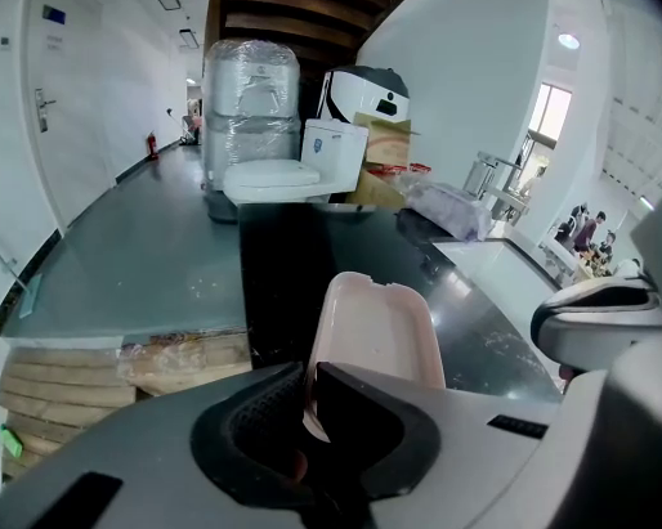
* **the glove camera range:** Not in the image.
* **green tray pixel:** Can't see any green tray.
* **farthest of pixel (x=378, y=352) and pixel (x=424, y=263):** Pixel (x=424, y=263).
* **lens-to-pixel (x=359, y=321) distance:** 142 millimetres.
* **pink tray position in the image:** (x=379, y=343)
